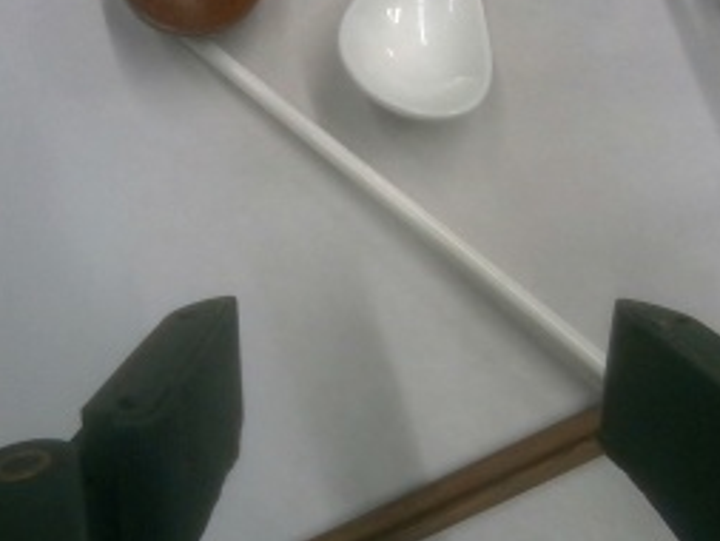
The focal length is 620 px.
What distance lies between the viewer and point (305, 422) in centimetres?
15.4

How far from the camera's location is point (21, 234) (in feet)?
0.500

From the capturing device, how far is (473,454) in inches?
6.32

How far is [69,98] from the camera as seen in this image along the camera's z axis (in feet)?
0.532

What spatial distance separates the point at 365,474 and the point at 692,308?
4.31 inches

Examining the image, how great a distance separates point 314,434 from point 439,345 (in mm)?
40

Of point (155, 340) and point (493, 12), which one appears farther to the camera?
point (493, 12)

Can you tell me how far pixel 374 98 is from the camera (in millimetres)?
155

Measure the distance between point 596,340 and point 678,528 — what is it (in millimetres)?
99

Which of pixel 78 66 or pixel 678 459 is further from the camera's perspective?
pixel 78 66

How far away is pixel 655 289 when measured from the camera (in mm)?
182

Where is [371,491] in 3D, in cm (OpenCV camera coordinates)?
(0.3, 5.6, 15.3)

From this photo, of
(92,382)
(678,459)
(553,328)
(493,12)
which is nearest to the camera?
(678,459)

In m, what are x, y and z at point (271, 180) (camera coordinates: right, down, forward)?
(-0.024, -0.024, 0.167)

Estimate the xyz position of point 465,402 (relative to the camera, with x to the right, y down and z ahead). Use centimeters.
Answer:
(2.8, 3.5, 16.3)

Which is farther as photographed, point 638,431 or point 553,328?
point 553,328

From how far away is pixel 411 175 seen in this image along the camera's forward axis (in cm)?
17.5

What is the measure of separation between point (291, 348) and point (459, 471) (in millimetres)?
54

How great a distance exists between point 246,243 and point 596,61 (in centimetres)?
12.4

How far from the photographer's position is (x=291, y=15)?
7.09 inches

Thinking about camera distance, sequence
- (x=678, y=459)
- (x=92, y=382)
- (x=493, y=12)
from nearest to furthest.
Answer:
(x=678, y=459)
(x=92, y=382)
(x=493, y=12)

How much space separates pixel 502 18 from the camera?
0.634 feet

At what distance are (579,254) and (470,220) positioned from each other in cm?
3.4
